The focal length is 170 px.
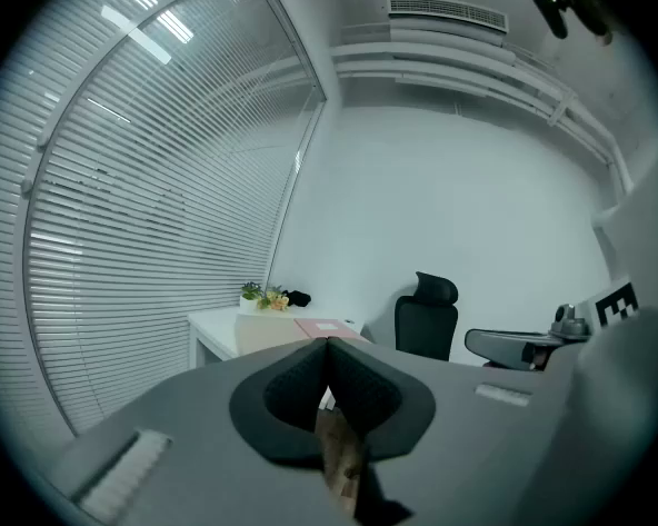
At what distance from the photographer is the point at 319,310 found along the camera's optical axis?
3.757 ft

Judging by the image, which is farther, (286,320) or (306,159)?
(306,159)

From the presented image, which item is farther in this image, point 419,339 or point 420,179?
point 420,179

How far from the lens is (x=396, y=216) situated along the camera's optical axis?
110.1cm

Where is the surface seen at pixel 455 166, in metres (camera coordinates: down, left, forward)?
(-0.735, -0.971, 0.983)

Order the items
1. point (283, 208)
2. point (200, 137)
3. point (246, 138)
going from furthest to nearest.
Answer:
point (283, 208), point (246, 138), point (200, 137)

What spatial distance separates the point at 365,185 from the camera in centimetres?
118.5

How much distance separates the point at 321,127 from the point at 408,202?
91.6 centimetres

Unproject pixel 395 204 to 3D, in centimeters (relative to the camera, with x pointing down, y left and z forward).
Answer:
(-42.0, -47.4, 110.8)

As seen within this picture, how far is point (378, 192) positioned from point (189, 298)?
1290mm

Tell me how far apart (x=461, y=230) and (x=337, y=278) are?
3.091ft

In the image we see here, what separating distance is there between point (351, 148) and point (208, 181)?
1176 millimetres

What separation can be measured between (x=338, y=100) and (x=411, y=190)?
117.8cm

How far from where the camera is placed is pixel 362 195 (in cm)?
118.5

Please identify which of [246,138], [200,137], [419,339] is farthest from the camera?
[419,339]

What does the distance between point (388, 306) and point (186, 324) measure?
1115mm

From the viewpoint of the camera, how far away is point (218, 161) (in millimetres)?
545

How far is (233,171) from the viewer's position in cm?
63.3

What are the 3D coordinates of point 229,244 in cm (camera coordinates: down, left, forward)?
(-8.6, 47.5, 73.0)

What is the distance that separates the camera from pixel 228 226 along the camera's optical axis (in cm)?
69.9

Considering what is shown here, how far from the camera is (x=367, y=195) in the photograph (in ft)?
3.851

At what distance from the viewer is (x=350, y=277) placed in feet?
3.828

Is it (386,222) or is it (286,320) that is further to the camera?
(386,222)
